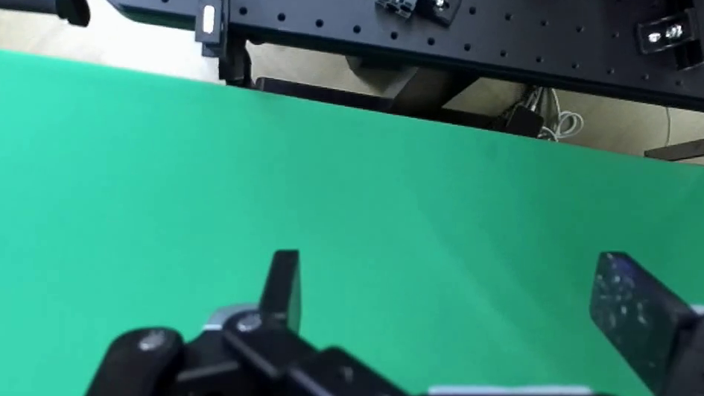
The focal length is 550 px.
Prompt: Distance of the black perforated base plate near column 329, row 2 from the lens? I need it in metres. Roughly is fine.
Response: 0.44 metres.

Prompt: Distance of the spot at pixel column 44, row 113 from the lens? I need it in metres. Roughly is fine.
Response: 0.43 metres.

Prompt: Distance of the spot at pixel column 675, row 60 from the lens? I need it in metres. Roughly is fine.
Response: 0.46 metres.

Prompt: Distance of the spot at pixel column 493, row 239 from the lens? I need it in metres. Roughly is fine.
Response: 0.45 metres.

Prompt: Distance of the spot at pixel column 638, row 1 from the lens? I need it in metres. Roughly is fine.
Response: 0.46 metres.

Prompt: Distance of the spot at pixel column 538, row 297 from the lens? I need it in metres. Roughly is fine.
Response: 0.45 metres.

